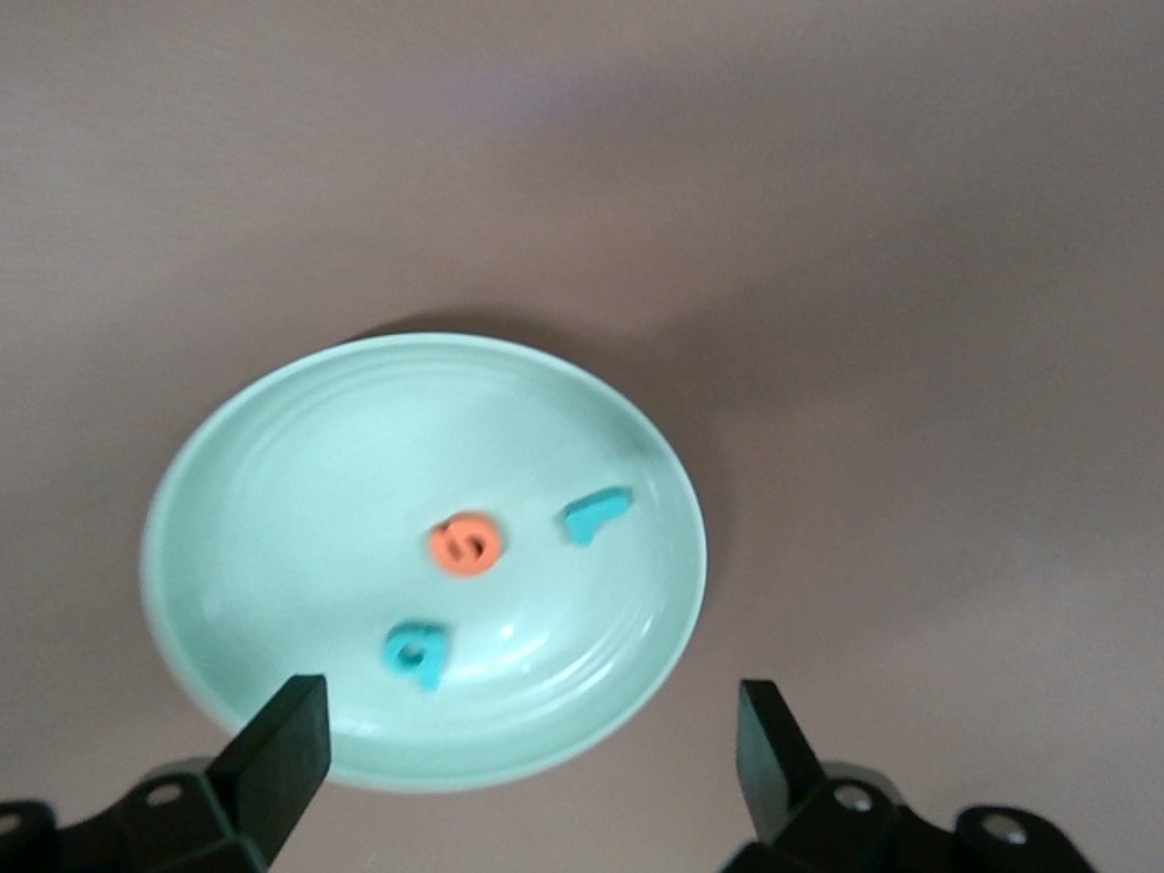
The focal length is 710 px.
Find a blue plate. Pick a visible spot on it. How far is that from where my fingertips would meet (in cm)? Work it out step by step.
Where the fingertips would meet: pixel (540, 695), depth: about 16.4 cm
Blue plate: pixel (301, 504), depth: about 25.5 cm
Ahead = object depth - fingertip depth = 25.5 - 16.4 = 9.1 cm
Right of the fingertips: about -9.3 cm
Down from the fingertips: about -3.6 cm
Straight-line distance = sqrt(ahead^2 + right^2 + down^2) = sqrt(9.1^2 + (-9.3)^2 + (-3.6)^2) = 13.5 cm
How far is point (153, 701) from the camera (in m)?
0.29
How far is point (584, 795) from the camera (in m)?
0.35
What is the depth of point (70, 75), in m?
0.20
